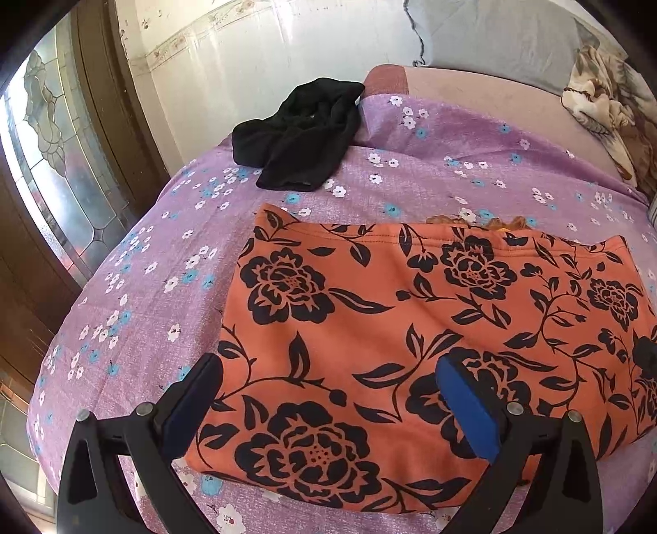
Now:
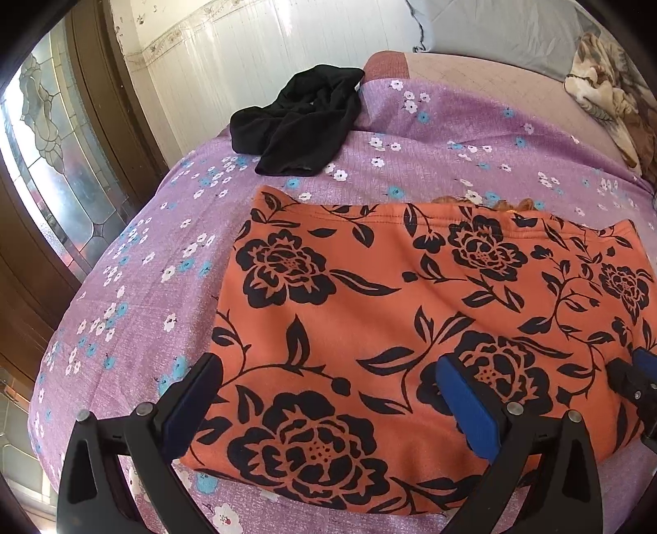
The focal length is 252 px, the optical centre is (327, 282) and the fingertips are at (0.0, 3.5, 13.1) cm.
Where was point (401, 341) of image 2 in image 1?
[393, 357]
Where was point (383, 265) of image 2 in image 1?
[379, 284]
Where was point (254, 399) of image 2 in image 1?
[260, 408]
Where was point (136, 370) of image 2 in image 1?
[141, 377]
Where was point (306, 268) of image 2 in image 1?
[307, 287]
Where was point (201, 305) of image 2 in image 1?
[205, 317]
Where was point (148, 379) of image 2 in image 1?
[154, 386]
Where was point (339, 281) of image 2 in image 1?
[337, 299]
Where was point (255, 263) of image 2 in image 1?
[259, 280]
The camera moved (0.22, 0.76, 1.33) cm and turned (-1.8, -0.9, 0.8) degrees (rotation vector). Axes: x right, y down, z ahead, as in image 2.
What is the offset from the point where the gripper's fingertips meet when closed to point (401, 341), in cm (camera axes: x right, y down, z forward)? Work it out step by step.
Same point in image 1: (393, 357)
Lens distortion: small
Corrected for the turn = (393, 357) rotated by (1.8, 0.9, -0.8) degrees = (398, 348)
Disparity in y = 348 − 341 = 7 px, too small to triangulate
Estimated depth ≈ 13.7 cm
Right of the camera ≈ 4.2 cm
Down from the camera ≈ 3.4 cm
Offset = (right, down, depth) − fingertips = (4.2, 3.4, 13.7) − (0.0, 3.5, 13.1) = (4.2, -0.1, 0.6) cm
Between the fingers? maybe
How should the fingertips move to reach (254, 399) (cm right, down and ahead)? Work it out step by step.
Same point in image 1: (260, 408)
Lens distortion: too large to triangulate
Estimated depth ≈ 11.8 cm
Right of the camera ≈ -3.8 cm
Down from the camera ≈ 6.1 cm
Offset = (right, down, depth) − fingertips = (-3.8, 6.1, 11.8) − (0.0, 3.5, 13.1) = (-3.8, 2.6, -1.3) cm
Between the fingers? no
